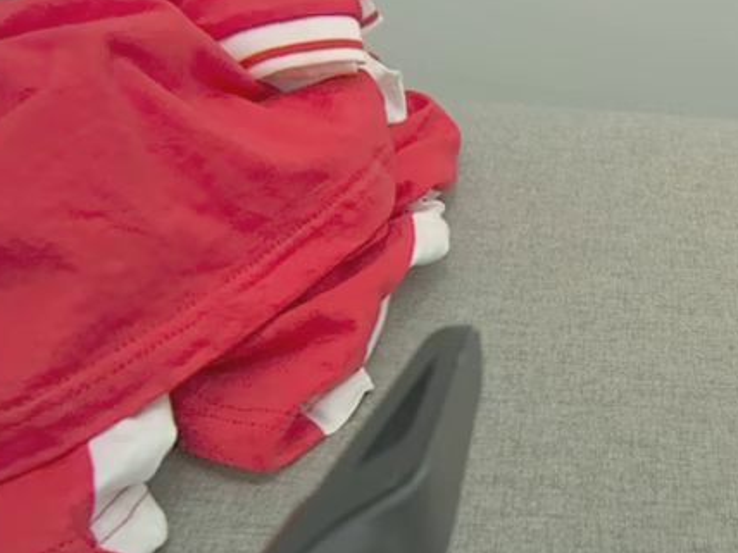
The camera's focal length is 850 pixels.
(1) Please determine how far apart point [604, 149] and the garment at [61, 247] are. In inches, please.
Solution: 10.4 in.
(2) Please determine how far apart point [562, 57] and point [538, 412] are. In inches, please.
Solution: 21.3 in.
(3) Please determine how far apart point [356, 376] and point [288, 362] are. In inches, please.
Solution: 0.8 in.
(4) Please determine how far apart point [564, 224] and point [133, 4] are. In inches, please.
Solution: 6.9 in.
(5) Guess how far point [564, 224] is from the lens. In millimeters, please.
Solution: 351 mm.
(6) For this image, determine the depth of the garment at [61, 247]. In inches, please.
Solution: 9.6 in.
